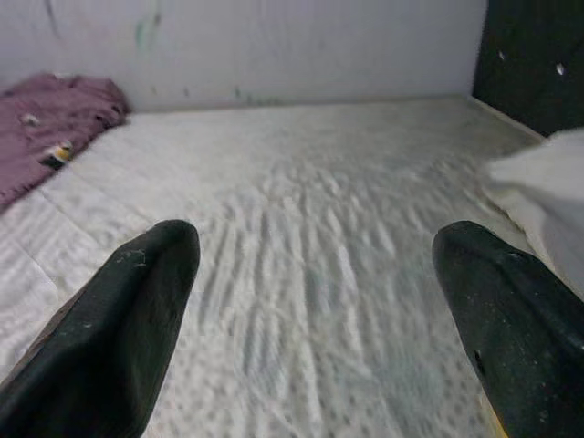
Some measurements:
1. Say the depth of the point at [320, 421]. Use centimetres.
Around 35.1 cm.
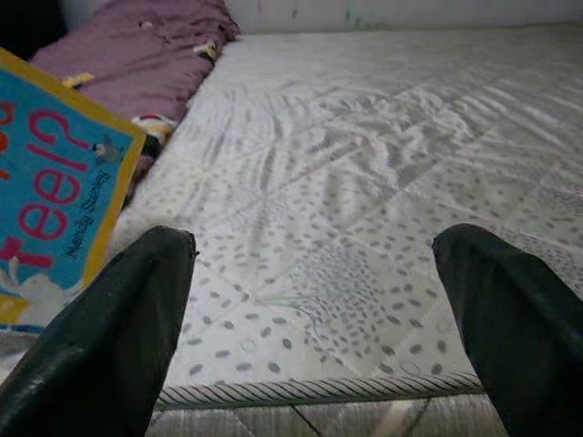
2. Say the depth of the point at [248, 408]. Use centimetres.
Around 19.6 cm.
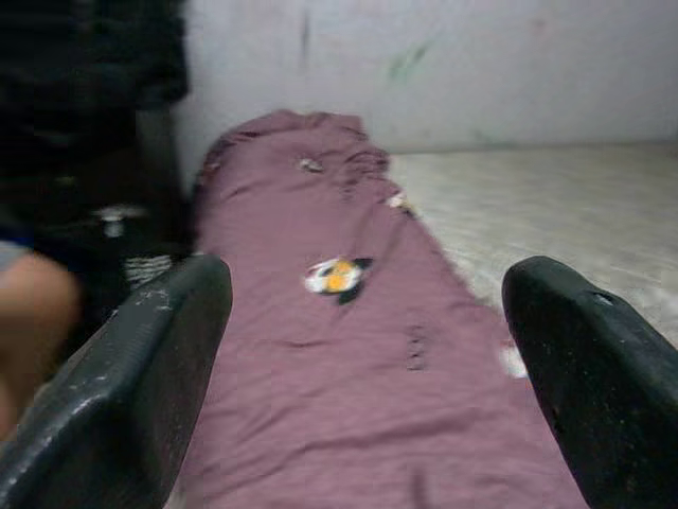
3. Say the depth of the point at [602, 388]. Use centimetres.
Around 6.6 cm.
